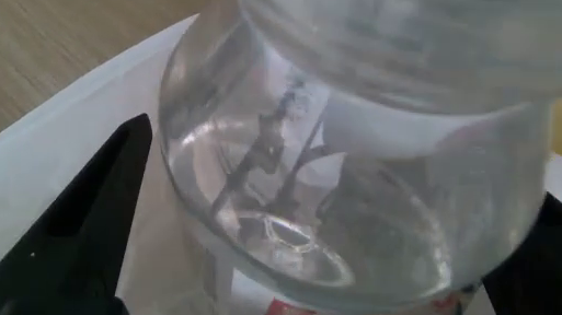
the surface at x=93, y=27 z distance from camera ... 0.243 meters
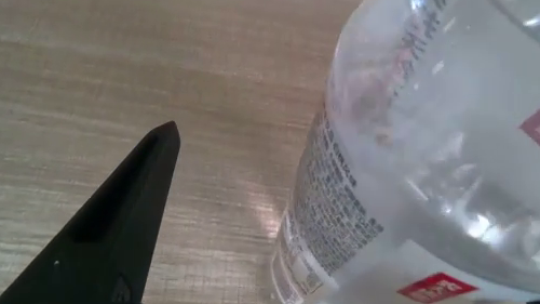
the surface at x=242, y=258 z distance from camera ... 0.168 meters
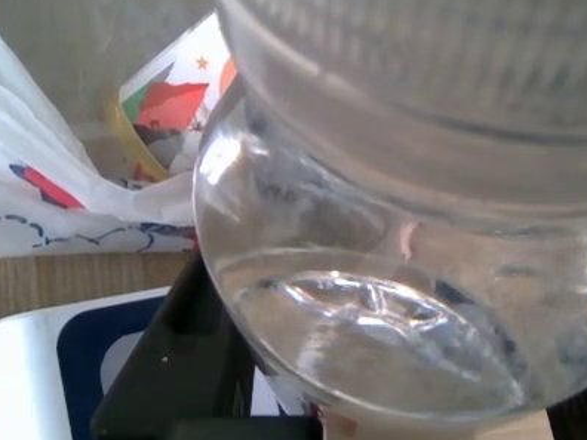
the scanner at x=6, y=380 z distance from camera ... 0.144 meters
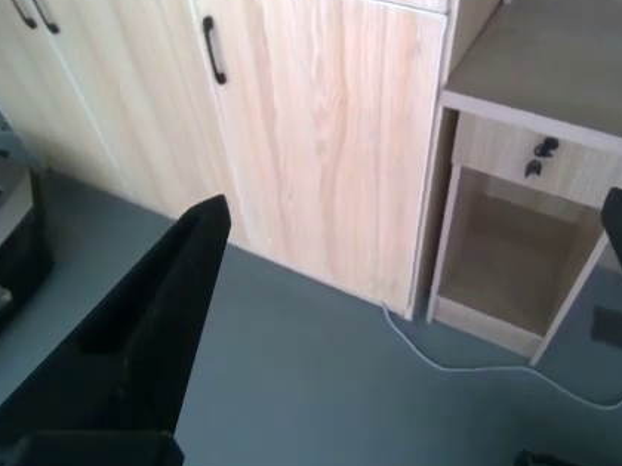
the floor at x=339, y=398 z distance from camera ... 1.087 meters
